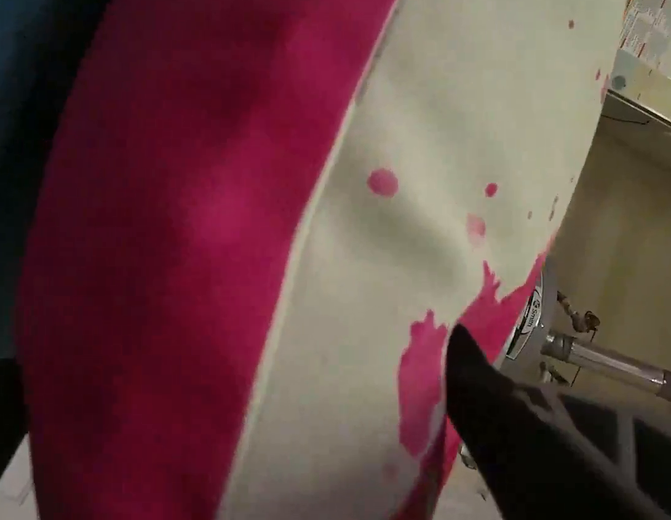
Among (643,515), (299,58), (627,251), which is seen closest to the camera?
(643,515)

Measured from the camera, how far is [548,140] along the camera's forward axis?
13.5 centimetres

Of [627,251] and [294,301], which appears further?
[627,251]

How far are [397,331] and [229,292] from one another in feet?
0.101

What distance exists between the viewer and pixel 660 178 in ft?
8.399

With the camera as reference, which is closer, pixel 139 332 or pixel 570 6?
pixel 139 332

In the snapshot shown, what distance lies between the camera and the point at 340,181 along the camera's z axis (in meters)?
0.092

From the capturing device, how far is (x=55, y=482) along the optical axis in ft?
0.269

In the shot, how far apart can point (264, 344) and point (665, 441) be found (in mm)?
54

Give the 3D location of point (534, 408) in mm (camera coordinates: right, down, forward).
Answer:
(28, 21, 87)

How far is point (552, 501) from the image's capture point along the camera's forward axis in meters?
0.083

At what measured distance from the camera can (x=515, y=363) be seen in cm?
209.8

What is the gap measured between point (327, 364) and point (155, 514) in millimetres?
32

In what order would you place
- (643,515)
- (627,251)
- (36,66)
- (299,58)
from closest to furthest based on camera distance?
(643,515), (299,58), (36,66), (627,251)

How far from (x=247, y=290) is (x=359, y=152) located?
28 mm

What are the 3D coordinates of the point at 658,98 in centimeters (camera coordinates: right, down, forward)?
(94.7, -45.8, 173.1)

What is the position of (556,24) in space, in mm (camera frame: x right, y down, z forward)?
(51, -52, 132)

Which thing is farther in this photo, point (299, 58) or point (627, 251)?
point (627, 251)

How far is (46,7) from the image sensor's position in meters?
0.123

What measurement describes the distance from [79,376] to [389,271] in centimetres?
5.0

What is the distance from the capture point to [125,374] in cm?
8.1

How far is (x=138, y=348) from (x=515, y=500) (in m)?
0.059

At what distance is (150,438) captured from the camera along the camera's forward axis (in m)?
0.078
